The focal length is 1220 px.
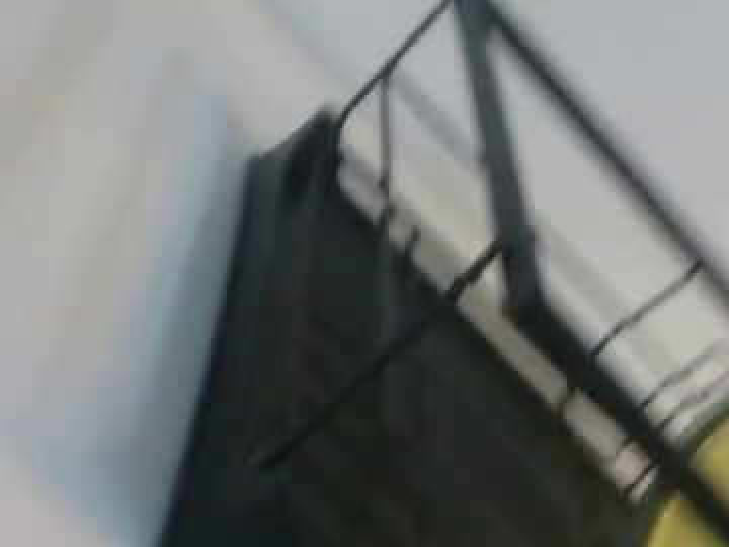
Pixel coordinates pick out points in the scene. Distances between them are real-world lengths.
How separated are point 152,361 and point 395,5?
1.304 ft

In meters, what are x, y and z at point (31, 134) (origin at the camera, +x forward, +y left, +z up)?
(0.481, 0.128, 0.053)

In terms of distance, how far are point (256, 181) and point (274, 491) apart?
0.258m

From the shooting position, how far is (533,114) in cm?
81.6

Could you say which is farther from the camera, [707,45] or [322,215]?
[707,45]

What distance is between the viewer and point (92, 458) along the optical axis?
0.372 metres

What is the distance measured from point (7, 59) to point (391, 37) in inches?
12.52

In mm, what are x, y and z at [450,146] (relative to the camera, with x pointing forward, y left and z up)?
(822, -58, 85)

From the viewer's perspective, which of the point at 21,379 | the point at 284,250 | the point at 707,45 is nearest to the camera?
the point at 21,379

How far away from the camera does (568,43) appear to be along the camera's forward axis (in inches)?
30.27

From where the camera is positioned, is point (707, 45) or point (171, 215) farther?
point (707, 45)

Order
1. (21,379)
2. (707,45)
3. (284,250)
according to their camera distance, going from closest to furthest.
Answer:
(21,379) → (284,250) → (707,45)

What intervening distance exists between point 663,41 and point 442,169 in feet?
0.548

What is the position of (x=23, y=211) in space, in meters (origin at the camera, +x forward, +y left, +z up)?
(0.438, 0.119, 0.021)

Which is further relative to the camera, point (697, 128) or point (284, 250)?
point (697, 128)

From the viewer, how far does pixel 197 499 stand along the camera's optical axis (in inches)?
15.00

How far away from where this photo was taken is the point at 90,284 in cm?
43.9

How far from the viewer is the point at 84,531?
1.137ft

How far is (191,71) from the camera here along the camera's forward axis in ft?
2.169

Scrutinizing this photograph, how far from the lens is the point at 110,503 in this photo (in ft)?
1.194

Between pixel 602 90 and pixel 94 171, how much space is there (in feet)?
1.276

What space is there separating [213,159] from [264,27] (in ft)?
0.639

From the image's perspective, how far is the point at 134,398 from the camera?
41.1cm
